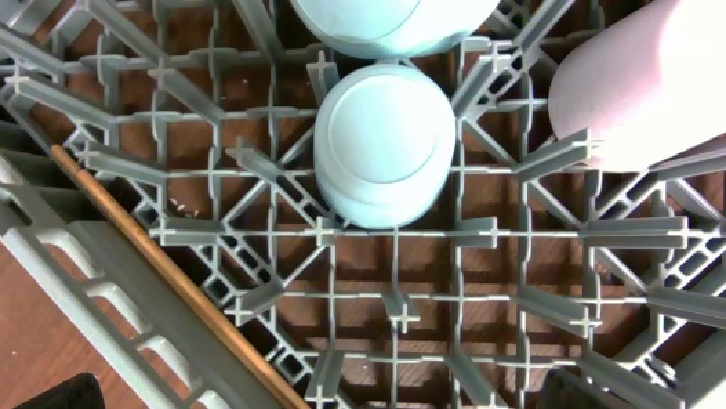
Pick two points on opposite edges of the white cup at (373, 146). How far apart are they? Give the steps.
True size ≈ 5.5 cm
Endpoints: (315, 146), (453, 146)
Size in pixels = 453 − 315 = 138 px
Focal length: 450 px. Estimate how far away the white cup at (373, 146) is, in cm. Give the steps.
Distance from the camera = focal length × true size / size in pixels = 450 × 5.5 / 138 = 17.9 cm
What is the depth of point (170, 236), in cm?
24.5
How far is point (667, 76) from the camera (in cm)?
17.1
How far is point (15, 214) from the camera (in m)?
0.230
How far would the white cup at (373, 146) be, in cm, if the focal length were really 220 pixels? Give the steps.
Distance from the camera = focal length × true size / size in pixels = 220 × 5.5 / 138 = 8.8 cm
